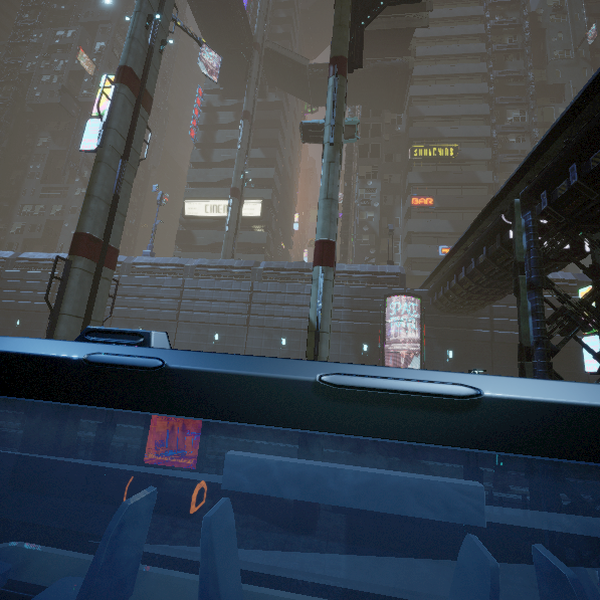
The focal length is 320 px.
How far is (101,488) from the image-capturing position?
1209 centimetres

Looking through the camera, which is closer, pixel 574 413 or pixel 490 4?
pixel 574 413

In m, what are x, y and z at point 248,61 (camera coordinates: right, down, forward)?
(-5.82, -27.03, 36.42)

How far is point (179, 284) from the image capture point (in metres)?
27.1

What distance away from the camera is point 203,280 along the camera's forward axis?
88.0 feet

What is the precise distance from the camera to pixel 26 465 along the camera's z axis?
39.7 feet

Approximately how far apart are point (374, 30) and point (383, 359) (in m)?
28.4

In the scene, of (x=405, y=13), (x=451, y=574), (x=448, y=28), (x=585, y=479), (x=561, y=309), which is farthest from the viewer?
(x=448, y=28)

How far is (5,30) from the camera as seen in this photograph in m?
69.5

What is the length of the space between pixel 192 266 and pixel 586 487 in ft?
100

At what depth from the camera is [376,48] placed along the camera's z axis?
3289 cm

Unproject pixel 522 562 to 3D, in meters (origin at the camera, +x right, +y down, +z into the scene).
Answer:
(6.81, 8.04, 9.84)

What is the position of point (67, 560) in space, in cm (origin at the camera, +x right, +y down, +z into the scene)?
(-183, 205, 256)

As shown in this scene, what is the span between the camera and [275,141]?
4349 centimetres

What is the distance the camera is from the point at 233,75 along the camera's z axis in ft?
135

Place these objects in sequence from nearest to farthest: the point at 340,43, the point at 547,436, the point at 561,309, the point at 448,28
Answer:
the point at 547,436
the point at 561,309
the point at 340,43
the point at 448,28

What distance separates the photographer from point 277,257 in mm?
46624

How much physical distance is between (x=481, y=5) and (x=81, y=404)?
63.1 meters

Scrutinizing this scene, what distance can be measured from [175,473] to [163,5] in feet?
79.1

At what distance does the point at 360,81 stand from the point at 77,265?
3698cm

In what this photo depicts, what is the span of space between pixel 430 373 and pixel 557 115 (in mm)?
54260

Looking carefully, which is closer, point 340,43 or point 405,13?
point 340,43
